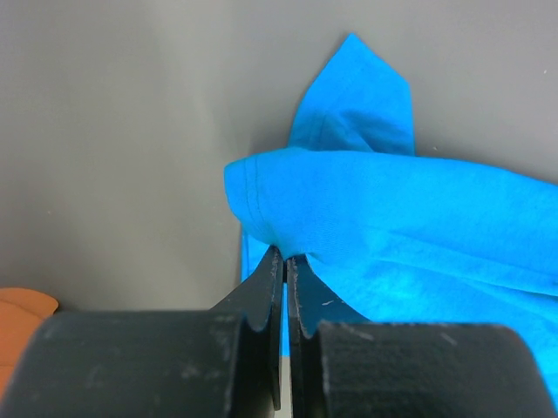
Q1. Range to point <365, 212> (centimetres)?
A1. 18.9 cm

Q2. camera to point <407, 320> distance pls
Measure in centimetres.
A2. 22.2 cm

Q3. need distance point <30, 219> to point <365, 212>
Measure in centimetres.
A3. 22.5 cm

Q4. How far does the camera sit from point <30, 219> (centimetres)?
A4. 23.2 cm

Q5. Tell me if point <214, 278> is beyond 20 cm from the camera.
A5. Yes

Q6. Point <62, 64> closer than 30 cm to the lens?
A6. Yes

